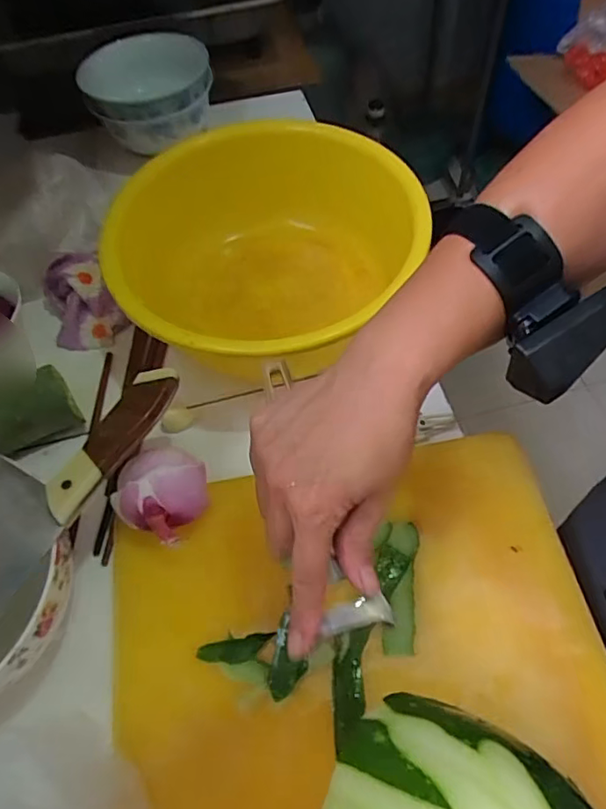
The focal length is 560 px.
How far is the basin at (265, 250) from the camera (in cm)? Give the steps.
Endpoints: (98, 246), (430, 246)
Physical size ≈ 31.4 cm
Size in pixels = 430 − 98 = 332 px
Depth = focal length × physical size / size in pixels = 560 × 31.4 / 332 = 53.0 cm
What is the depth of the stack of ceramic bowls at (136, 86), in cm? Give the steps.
Endpoints: (75, 81), (213, 81)
Physical size ≈ 16.2 cm
Size in pixels = 213 − 75 = 138 px
Depth = focal length × physical size / size in pixels = 560 × 16.2 / 138 = 65.7 cm
